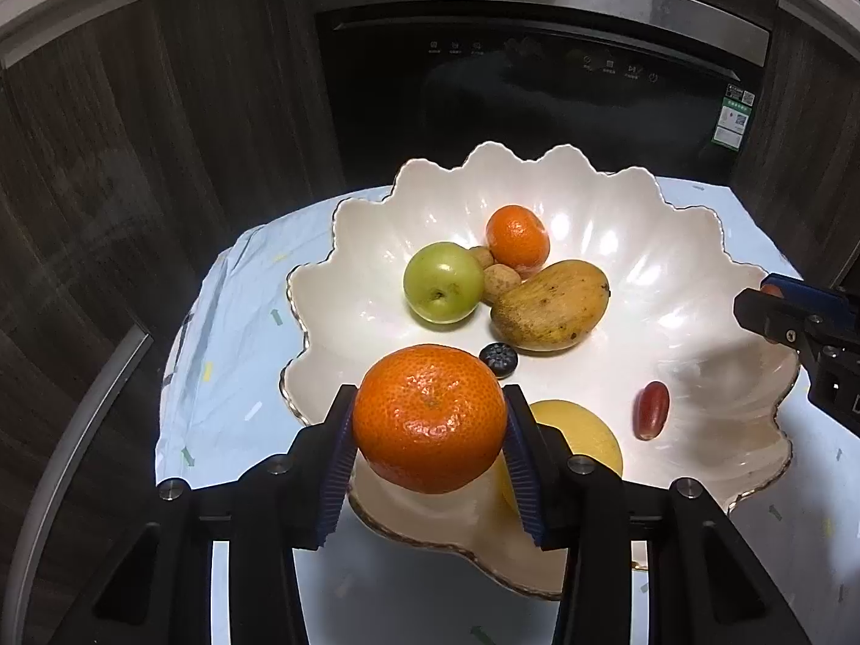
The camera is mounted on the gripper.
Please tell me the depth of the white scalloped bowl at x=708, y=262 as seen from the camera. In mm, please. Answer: 207 millimetres
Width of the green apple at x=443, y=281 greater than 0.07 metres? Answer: nope
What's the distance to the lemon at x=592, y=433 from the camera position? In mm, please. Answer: 132 millimetres
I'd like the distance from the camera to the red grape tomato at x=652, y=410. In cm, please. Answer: 17.2 centimetres
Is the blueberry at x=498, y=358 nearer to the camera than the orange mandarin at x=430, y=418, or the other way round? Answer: the orange mandarin
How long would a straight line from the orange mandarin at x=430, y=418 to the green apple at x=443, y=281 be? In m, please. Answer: 0.124 metres
